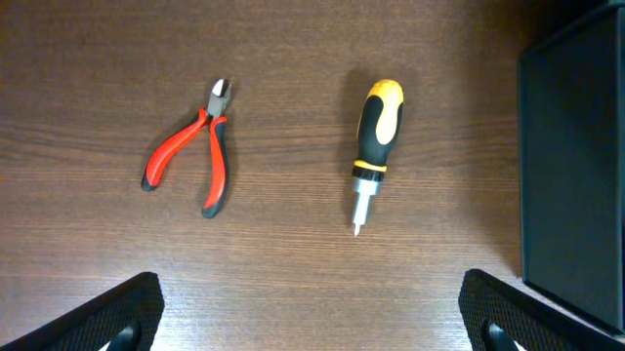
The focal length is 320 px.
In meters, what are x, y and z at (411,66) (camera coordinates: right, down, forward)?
(0.079, -0.087, 0.253)

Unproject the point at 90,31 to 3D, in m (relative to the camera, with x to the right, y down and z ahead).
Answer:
(-0.187, -0.122, 0.264)

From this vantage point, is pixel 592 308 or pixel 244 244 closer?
pixel 592 308

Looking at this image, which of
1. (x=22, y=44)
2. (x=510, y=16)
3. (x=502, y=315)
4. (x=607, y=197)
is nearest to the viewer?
(x=502, y=315)

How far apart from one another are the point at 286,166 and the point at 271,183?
0.74 inches

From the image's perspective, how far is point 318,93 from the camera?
257 millimetres

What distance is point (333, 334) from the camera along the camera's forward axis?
0.261 metres

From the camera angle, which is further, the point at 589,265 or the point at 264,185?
the point at 264,185

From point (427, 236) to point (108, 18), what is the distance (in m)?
0.320

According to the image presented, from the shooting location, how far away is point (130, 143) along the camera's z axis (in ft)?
0.870

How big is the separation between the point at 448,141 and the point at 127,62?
0.895 ft

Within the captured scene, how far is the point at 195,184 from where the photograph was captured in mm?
263

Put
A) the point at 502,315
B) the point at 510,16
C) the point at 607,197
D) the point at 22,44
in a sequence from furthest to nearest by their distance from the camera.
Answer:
the point at 22,44 → the point at 510,16 → the point at 607,197 → the point at 502,315

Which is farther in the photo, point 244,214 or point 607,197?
point 244,214

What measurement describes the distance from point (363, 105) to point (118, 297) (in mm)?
217

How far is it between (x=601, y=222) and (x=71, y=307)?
15.60 inches

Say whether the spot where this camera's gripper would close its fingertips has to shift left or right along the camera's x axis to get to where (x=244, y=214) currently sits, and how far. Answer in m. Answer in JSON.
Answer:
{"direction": "left", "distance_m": 0.055}

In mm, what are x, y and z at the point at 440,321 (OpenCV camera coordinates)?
(105, 119, 257)

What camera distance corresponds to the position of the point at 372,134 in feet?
0.746

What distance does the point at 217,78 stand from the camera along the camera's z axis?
260 millimetres

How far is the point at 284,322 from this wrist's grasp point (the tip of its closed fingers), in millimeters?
191

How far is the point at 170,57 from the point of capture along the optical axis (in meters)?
0.262

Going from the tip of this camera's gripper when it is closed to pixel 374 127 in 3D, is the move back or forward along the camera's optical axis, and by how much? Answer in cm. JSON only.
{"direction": "forward", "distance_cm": 13.1}

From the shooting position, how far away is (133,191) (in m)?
0.266

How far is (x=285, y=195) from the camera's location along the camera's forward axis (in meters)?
0.260

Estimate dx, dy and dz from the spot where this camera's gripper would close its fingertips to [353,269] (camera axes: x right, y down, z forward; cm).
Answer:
(3.4, 4.3, 16.4)

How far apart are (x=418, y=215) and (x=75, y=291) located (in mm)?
298
